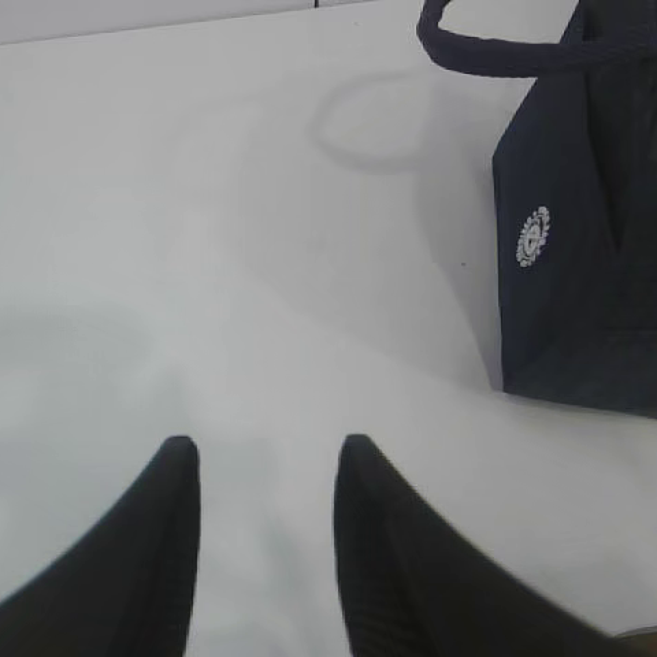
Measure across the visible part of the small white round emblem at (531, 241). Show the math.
Real size ≈ 3.4 cm
Edge pixels: (523, 267), (543, 207)
Size in pixels = sqrt((543 - 523)^2 + (267 - 207)^2) = 63 px
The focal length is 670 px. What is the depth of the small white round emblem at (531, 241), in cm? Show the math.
Distance from the camera = focal length * real size / size in pixels = 670 * 3.4 / 63 = 36.2 cm
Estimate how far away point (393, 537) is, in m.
0.084
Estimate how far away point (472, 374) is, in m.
0.404
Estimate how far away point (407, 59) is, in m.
0.600
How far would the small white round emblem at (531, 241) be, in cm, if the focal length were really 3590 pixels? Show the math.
Distance from the camera = focal length * real size / size in pixels = 3590 * 3.4 / 63 = 193.7 cm
